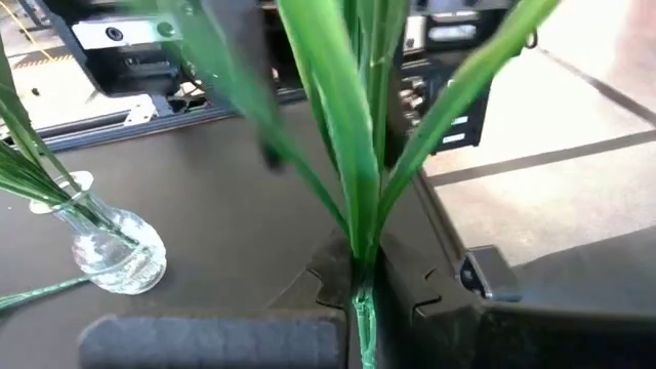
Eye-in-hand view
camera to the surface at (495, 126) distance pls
69.8 in
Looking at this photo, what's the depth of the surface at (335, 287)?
2.6 in
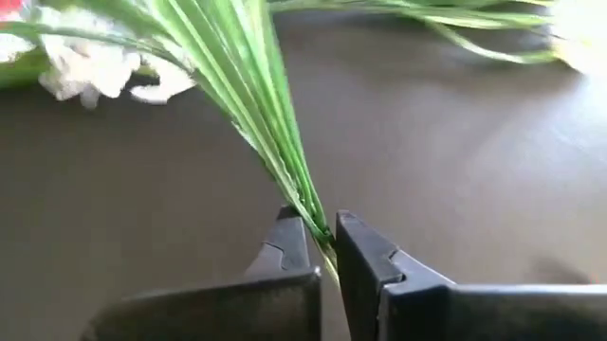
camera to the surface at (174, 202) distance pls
6.0 in
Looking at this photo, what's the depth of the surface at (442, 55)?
7.7 in
